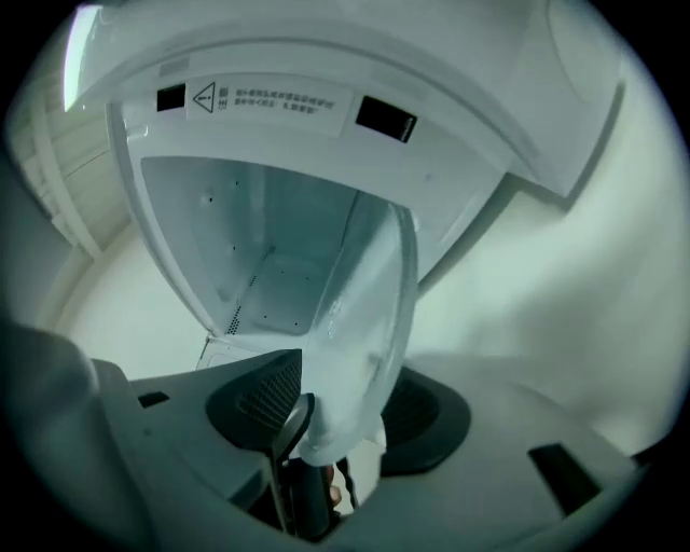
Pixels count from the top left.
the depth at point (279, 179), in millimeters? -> approximately 282 millimeters
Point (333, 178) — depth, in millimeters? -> approximately 63 millimeters
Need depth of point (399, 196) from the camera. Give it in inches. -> approximately 2.6 inches
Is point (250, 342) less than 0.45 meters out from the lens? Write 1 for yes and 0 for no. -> 1
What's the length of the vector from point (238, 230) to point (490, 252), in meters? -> approximately 0.331 meters
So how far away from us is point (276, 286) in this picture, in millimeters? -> approximately 348 millimeters
